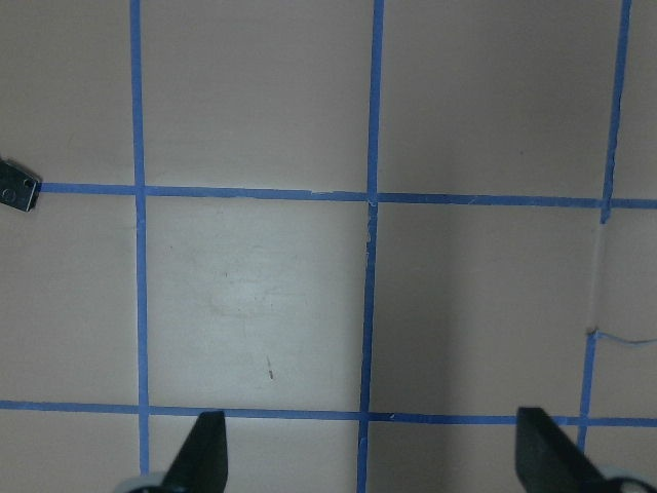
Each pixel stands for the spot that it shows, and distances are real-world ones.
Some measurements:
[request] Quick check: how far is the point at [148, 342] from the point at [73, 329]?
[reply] 8.1 centimeters
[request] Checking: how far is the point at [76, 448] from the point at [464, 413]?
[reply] 43.1 centimeters
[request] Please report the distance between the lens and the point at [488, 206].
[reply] 49.2 centimeters
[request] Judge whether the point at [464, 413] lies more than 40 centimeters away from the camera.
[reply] Yes
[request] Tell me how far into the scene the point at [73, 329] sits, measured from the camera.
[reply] 50.9 centimeters
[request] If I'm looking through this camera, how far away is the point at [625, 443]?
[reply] 52.6 centimeters
